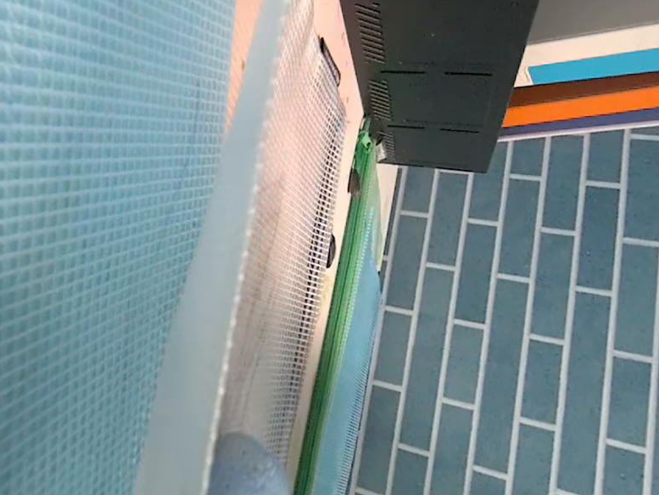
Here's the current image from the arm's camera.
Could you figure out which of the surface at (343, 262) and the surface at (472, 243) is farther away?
the surface at (472, 243)
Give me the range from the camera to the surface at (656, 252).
760 mm
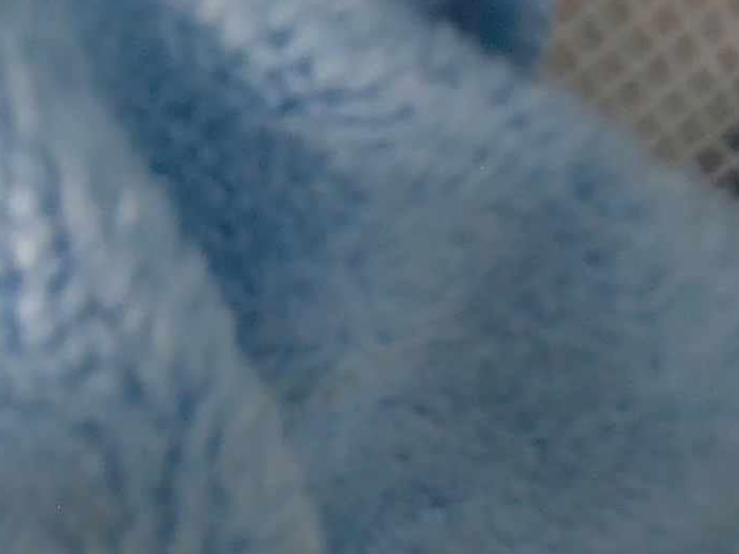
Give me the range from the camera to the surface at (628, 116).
86 mm
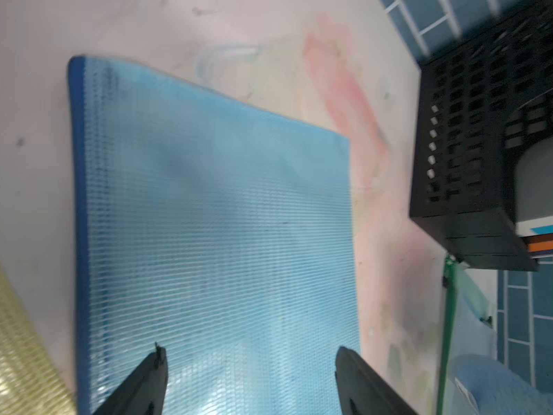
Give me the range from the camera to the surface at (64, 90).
111 mm
